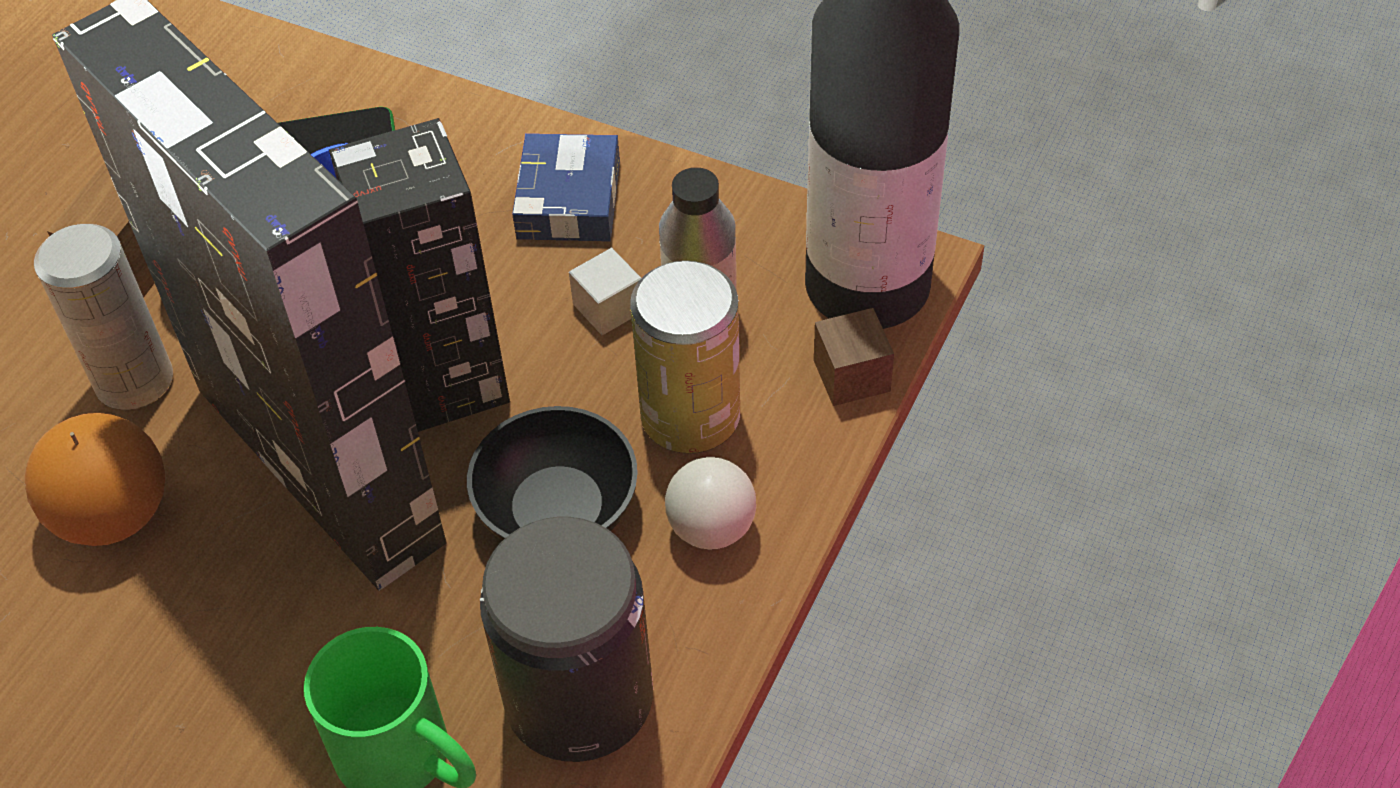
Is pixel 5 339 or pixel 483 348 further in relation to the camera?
pixel 5 339

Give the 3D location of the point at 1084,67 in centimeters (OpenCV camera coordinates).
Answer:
(57.1, -48.5, 266.5)

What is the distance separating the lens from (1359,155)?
2540 millimetres

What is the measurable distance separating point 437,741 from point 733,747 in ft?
0.595

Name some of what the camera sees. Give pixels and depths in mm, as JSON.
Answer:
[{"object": "bowl", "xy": [552, 470], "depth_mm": 1161}, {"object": "mug", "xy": [372, 698], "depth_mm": 1061}]

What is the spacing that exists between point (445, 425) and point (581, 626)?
29.0 cm

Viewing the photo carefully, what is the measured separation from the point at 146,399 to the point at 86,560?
0.398 ft

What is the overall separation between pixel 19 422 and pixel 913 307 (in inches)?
23.92

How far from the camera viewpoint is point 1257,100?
2.612 metres

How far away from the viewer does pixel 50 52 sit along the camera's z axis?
142.5 centimetres

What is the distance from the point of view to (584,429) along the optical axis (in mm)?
1156

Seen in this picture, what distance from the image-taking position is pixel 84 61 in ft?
3.106

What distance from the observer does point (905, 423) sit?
89.71 inches

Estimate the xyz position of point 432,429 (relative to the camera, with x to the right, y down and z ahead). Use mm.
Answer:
(-177, 24, 1189)

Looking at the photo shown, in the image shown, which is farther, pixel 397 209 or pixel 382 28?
pixel 382 28

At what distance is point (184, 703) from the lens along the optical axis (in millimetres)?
1071

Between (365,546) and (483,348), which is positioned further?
(483,348)

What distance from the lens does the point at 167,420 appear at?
47.23 inches
